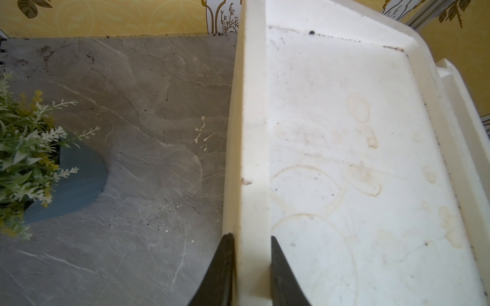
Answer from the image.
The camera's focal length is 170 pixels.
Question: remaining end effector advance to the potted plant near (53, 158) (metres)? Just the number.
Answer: 0.107

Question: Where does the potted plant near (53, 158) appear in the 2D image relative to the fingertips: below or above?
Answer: above

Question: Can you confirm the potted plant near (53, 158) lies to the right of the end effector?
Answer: no

